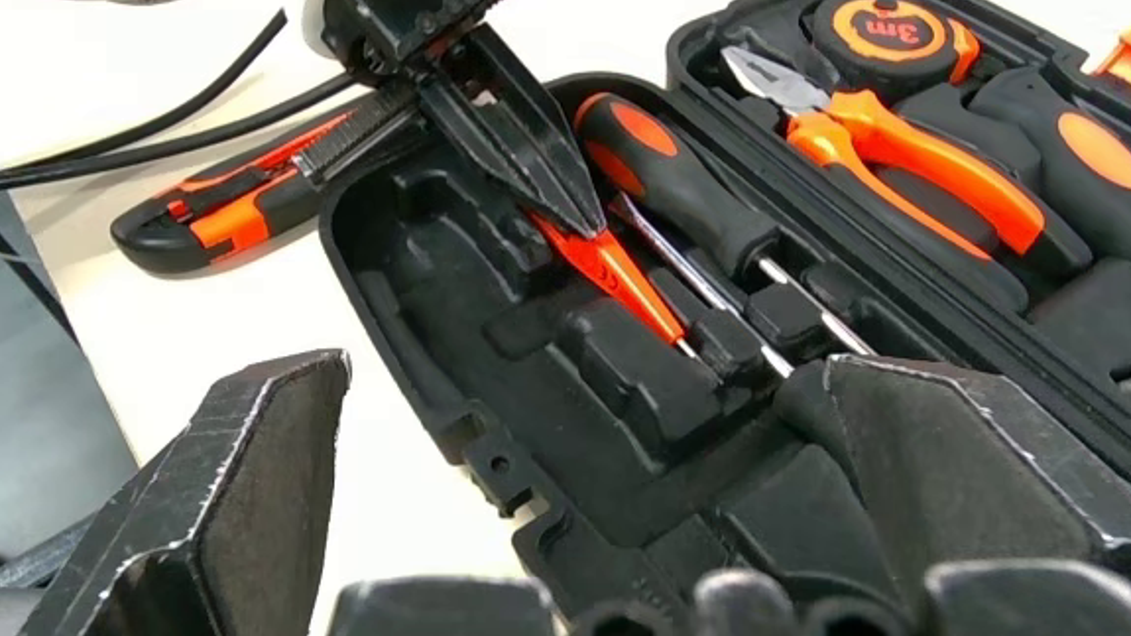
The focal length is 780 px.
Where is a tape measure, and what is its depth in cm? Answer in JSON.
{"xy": [890, 46], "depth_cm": 28.1}
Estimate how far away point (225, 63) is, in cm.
33.3
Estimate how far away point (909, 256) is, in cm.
22.5
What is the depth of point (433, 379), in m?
0.216
